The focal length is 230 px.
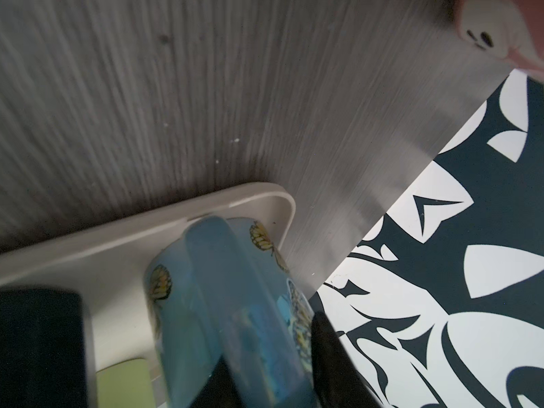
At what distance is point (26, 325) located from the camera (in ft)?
0.31

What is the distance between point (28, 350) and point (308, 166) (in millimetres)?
148

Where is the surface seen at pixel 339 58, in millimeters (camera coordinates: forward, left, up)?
(96, -30, 60)

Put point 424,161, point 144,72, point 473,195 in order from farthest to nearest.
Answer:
1. point 473,195
2. point 424,161
3. point 144,72

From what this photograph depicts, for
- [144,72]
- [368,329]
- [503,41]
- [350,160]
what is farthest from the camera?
[368,329]

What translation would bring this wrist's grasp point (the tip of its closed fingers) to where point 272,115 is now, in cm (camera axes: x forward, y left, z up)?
(0.5, 0.3, 8.4)

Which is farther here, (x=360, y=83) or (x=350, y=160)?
(x=350, y=160)

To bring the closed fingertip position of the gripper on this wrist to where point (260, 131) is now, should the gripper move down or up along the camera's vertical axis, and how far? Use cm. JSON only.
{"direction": "up", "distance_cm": 7.9}

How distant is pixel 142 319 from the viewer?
7.18 inches

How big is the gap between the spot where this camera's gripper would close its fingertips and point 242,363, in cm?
3.3

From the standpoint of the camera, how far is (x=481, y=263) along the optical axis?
31.9 centimetres

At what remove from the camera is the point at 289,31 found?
7.7 centimetres

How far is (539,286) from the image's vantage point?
273mm

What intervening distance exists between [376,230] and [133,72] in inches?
18.63

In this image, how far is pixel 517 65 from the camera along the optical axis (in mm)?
95

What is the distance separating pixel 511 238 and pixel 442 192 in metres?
0.09

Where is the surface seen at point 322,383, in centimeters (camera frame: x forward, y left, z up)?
(7.3, -1.6, -5.3)

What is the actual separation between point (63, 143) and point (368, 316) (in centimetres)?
63.0

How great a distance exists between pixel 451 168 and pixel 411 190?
6.7 cm

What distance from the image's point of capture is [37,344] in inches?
3.74

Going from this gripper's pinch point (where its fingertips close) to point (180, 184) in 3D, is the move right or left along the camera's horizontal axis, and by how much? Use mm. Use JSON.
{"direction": "left", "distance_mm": 44}

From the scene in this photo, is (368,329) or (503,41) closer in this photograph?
(503,41)

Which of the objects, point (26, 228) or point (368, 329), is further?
point (368, 329)

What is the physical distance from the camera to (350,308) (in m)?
0.61

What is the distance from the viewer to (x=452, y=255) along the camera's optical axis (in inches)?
13.79

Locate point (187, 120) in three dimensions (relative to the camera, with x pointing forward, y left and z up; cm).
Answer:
(8.3, 3.0, 2.8)

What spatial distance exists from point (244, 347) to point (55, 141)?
0.08 meters
